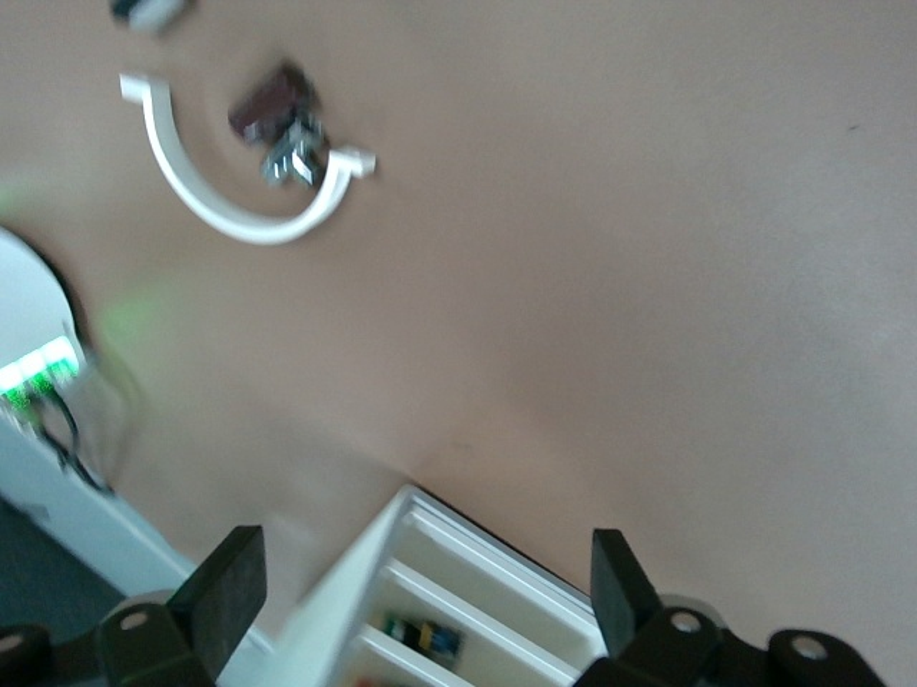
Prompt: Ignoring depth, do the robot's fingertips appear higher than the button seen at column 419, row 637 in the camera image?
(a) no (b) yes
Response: b

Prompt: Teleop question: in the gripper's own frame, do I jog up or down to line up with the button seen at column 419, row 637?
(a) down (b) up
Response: a

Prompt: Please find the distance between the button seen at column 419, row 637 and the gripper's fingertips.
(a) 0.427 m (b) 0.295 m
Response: a

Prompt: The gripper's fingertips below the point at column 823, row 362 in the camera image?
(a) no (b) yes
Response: b

